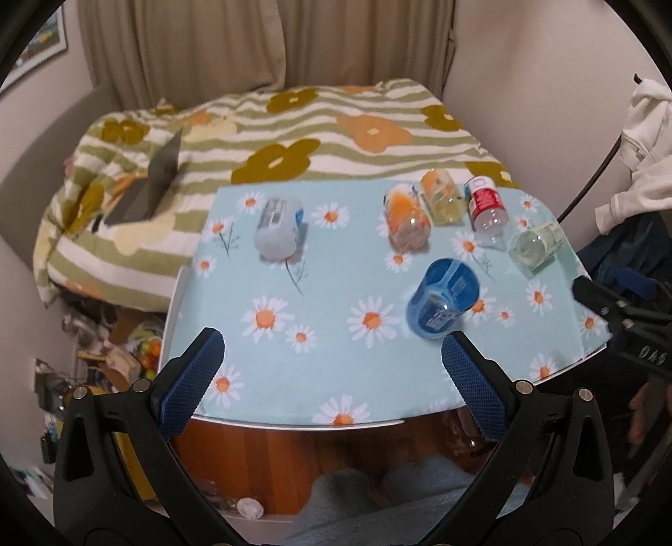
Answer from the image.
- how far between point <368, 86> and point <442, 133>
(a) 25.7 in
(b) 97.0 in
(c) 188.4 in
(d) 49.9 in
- (a)
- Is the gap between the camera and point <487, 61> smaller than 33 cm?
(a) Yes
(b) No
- (b)
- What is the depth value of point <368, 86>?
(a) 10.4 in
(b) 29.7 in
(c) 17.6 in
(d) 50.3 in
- (d)
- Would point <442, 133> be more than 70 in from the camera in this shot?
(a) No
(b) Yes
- (a)
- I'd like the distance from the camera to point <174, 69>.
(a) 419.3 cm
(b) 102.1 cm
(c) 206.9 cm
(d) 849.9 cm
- (b)
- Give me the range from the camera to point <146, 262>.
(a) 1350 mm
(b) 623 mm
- (b)
